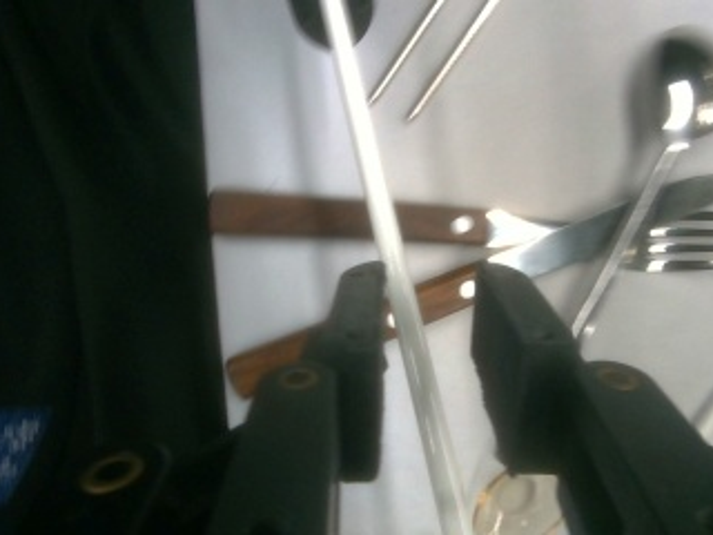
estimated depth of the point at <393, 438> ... 17.8 cm
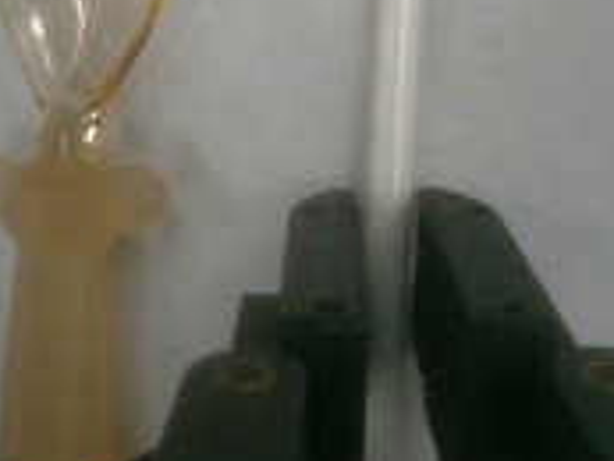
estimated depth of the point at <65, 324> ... 10.3 cm
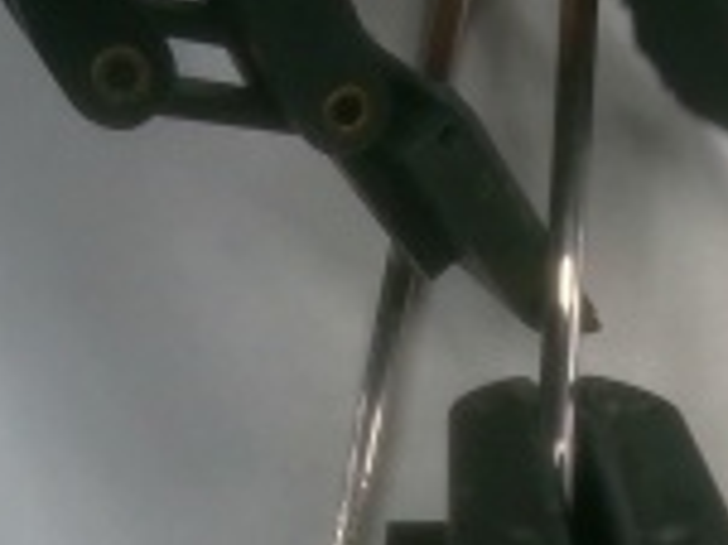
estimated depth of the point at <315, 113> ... 11.0 cm
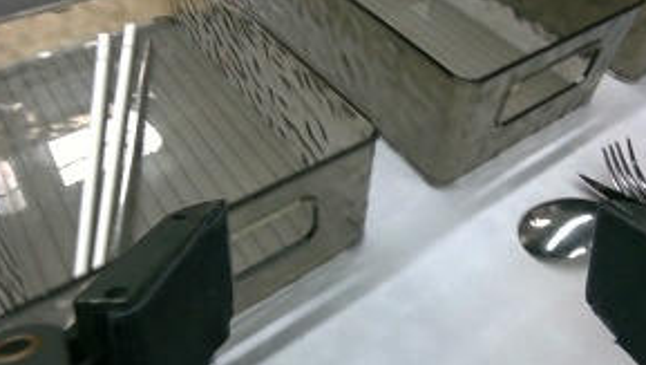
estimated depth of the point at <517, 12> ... 34.9 cm
